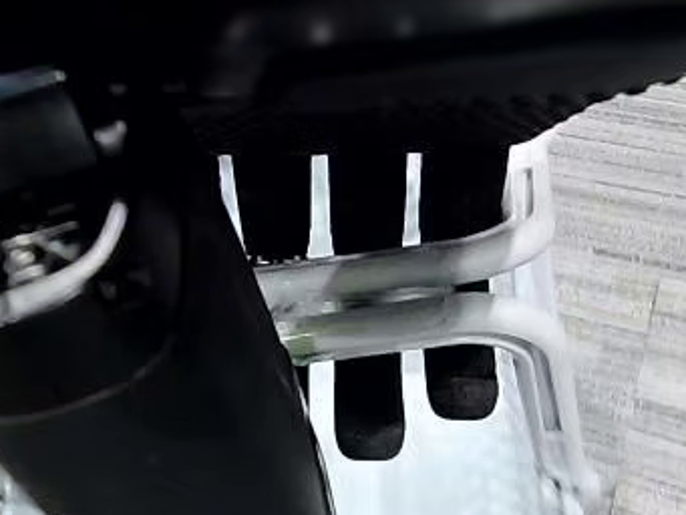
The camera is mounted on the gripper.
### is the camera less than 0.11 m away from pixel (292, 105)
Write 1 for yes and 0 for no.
1

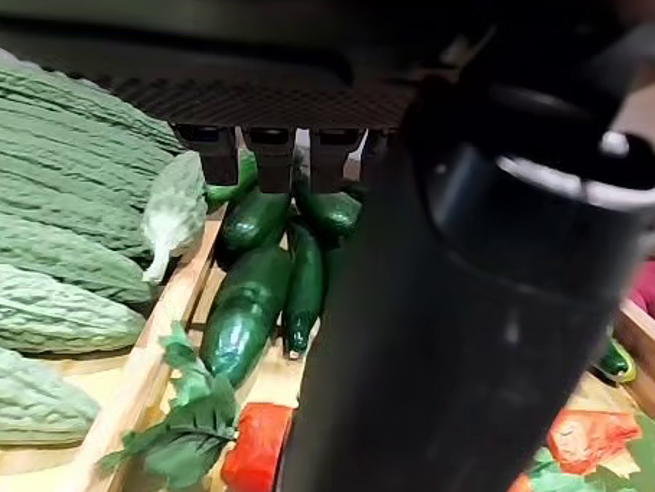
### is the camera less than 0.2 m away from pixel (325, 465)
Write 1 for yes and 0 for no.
1

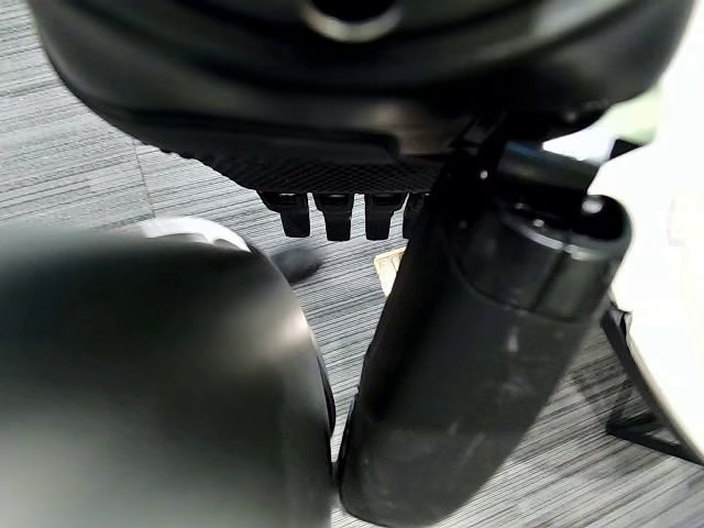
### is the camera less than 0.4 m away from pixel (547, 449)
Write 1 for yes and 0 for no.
0

